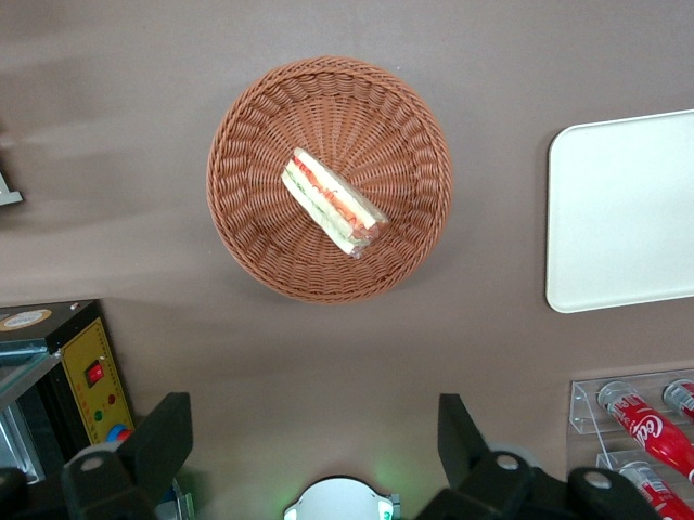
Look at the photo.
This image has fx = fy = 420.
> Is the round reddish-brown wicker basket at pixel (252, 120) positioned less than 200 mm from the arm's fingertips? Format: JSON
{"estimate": false}
